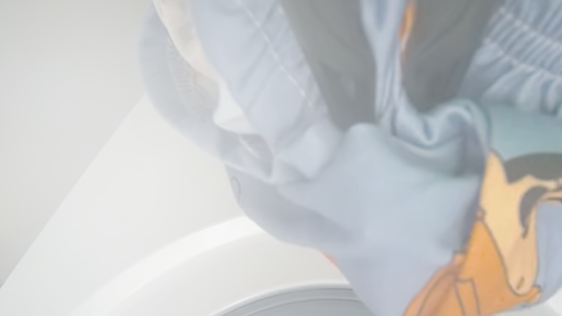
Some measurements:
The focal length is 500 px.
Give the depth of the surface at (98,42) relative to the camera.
70.1 cm.

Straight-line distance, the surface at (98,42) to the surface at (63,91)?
12.5 cm.

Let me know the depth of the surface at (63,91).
78.7 cm.

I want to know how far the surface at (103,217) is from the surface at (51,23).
33.2 cm.

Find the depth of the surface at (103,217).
47.7 cm.

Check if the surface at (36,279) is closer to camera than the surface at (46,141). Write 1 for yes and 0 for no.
1

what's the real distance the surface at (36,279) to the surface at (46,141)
49.5 cm.

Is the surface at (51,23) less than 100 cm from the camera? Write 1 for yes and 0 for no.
1

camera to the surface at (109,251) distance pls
44.8 cm.

